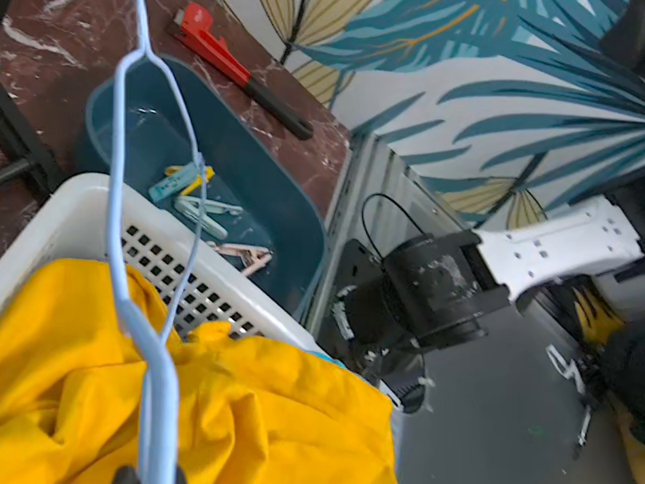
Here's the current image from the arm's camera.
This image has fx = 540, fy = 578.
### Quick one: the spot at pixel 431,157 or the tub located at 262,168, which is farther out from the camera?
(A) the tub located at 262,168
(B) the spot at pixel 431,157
(B) the spot at pixel 431,157

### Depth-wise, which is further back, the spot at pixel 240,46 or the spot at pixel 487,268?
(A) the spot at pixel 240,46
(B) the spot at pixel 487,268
(A) the spot at pixel 240,46

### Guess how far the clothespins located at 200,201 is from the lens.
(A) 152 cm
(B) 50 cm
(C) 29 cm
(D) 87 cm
(B) 50 cm

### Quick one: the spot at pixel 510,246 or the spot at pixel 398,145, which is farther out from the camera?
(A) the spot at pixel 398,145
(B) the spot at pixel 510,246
(A) the spot at pixel 398,145

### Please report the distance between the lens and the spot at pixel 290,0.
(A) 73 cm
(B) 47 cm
(A) 73 cm

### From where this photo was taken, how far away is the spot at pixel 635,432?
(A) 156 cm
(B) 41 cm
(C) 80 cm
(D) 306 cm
(C) 80 cm

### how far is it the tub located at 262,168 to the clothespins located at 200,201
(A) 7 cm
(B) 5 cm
(A) 7 cm

